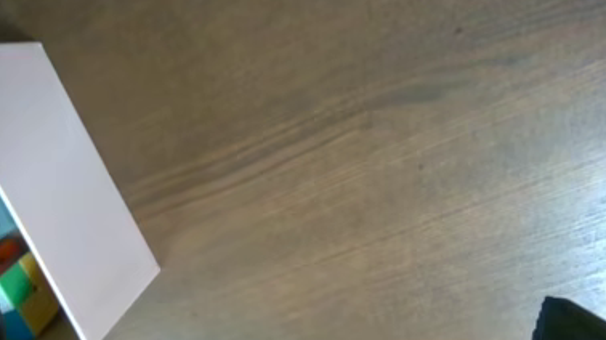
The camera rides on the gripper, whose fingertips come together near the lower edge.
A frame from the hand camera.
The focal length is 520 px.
> How far from the tips of my gripper is the container seen at (55, 201)? (Unit: inches) Roughly is fine.
10
